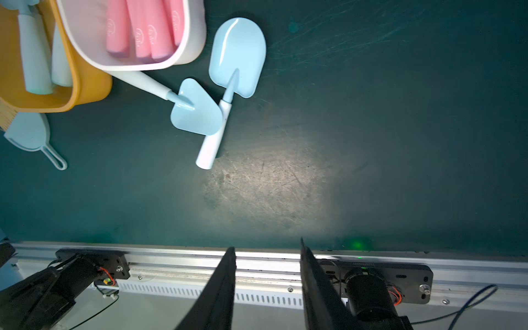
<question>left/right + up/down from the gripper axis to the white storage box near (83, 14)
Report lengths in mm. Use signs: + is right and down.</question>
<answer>[-226, -133]</answer>
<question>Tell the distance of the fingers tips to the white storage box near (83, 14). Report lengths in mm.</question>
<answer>339</answer>
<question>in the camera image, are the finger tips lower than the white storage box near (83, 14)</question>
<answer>yes</answer>
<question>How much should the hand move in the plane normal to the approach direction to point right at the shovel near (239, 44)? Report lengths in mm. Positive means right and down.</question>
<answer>[-34, -103]</answer>
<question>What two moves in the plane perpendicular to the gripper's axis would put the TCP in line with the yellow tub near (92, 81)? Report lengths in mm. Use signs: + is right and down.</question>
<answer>[-250, -59]</answer>
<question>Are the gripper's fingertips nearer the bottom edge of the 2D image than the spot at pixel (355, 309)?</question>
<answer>no</answer>
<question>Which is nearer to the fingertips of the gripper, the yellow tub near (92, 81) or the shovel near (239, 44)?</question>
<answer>shovel</answer>
